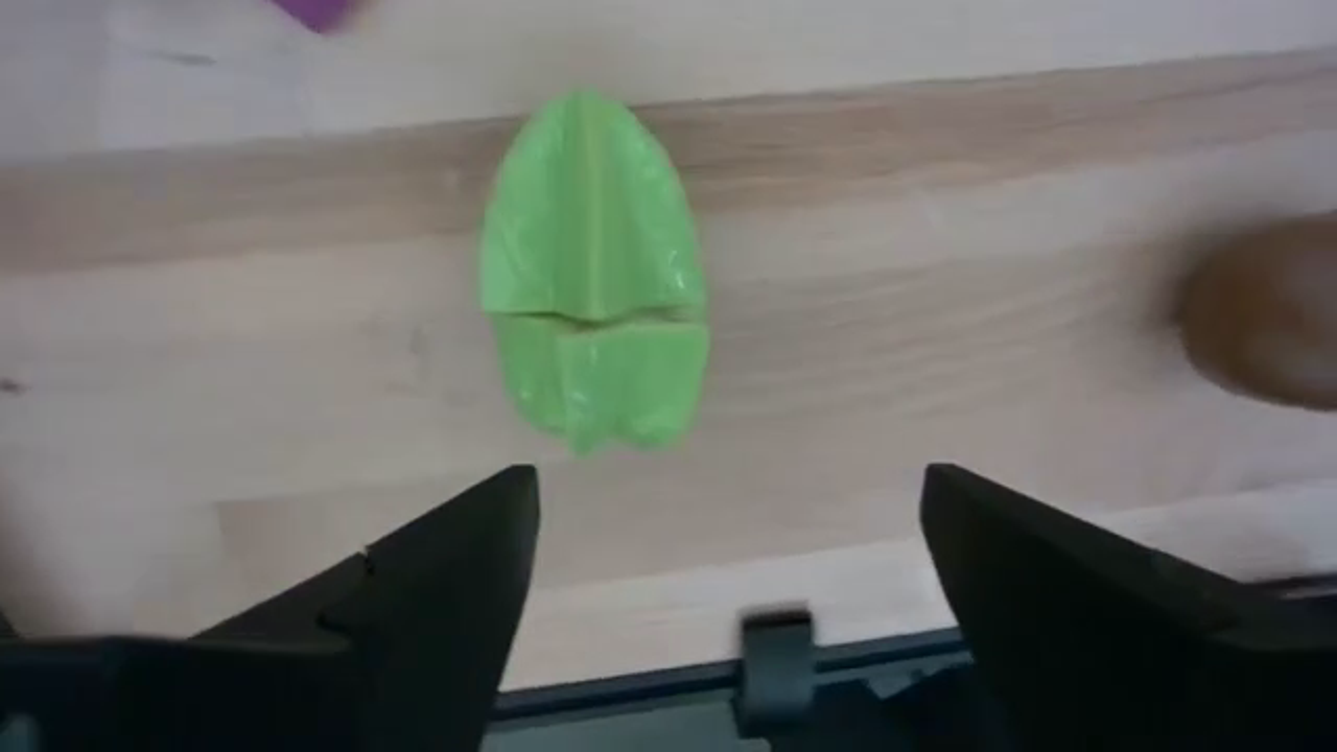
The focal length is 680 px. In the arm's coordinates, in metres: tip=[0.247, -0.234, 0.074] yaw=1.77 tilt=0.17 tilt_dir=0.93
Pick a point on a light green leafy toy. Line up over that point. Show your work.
Light green leafy toy: pixel (592, 289)
Spot straight below the gripper: (703, 396)
Offset right in the image ≈ -0.022 m
Offset up in the image ≈ 0.023 m
Image right, in the arm's axes = (cos(yaw), sin(yaw)) = (cos(1.77), sin(1.77)) = (-0.198, 0.980)
Image up, in the arm's axes = (-sin(yaw), cos(yaw)) = (-0.980, -0.198)
Move = offset right * image right + offset up * image up = -0.022 * (-0.198, 0.980) + 0.023 * (-0.980, -0.198) = (-0.018, -0.026) m
Target = tip + move = (0.247, -0.234) + (-0.018, -0.026) = (0.229, -0.260) m
Length of the move = sqrt((-0.018)^2 + (-0.026)^2) = 0.032 m
Already lined up (within 0.02 m)? 0.032 >= 0.02, so no
